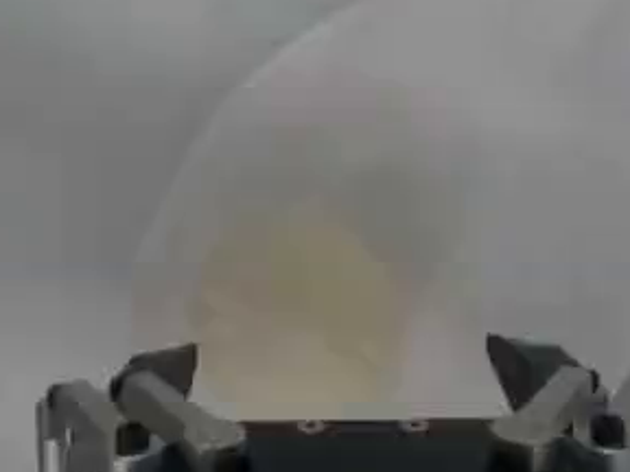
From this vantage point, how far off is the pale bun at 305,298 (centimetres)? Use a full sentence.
The distance between the lens and the pale bun at 305,298 is 28.1 centimetres.
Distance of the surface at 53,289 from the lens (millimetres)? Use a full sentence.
The distance between the lens and the surface at 53,289 is 291 millimetres.
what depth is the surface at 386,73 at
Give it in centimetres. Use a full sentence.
The camera is separated from the surface at 386,73 by 27.3 centimetres.
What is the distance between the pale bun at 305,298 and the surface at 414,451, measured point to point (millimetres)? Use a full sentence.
In the real scene, the pale bun at 305,298 and the surface at 414,451 are separated by 157 millimetres, point to point.
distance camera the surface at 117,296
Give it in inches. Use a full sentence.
The camera sees the surface at 117,296 at a depth of 11.4 inches.
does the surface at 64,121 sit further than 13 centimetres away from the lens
yes
